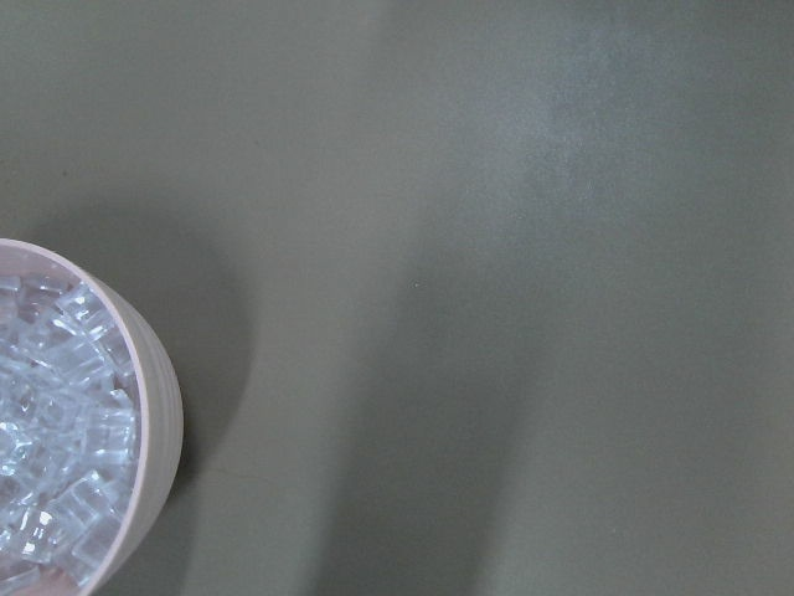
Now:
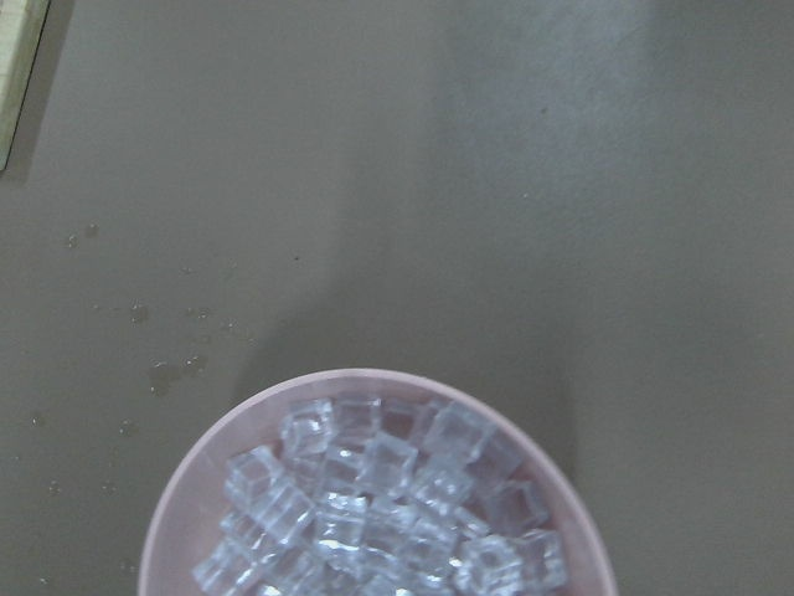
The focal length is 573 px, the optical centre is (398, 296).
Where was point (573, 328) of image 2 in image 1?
[269, 260]
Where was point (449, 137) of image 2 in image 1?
[205, 86]
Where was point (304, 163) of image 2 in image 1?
[86, 94]
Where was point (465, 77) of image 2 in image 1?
[229, 38]
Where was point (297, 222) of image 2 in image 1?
[69, 144]
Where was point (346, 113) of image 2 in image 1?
[129, 56]
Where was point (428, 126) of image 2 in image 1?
[191, 75]
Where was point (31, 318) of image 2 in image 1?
out of view
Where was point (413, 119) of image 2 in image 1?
[180, 68]
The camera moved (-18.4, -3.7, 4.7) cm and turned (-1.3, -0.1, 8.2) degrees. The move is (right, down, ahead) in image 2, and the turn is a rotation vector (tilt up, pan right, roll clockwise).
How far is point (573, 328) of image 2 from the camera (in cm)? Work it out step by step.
In image 1: (269, 260)
Lens distortion: small
Corrected for the turn = (269, 260) rotated by (1.3, 0.1, -8.2) degrees = (265, 266)
Shift in x = 265 − 573 = -308 px
Pixels from centre = 265 − 398 = -133 px
Depth = (focal length × move right − pixels from centre × move ahead) / shift = (573 × (-18.4) − (-133) × 4.7) / (-308) = (-10543.2 − (-625.1)) / (-308) = -9918.1 / (-308) = 32.2 cm
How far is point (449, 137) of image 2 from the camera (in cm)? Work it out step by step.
In image 1: (205, 86)
Lens distortion: small
Corrected for the turn = (205, 86) rotated by (1.3, 0.1, -8.2) degrees = (175, 101)
Shift in x = 175 − 449 = -274 px
Pixels from centre = 175 − 398 = -223 px
Depth = (focal length × move right − pixels from centre × move ahead) / shift = (573 × (-18.4) − (-223) × 4.7) / (-274) = (-10543.2 − (-1048.1)) / (-274) = -9495.1 / (-274) = 34.7 cm
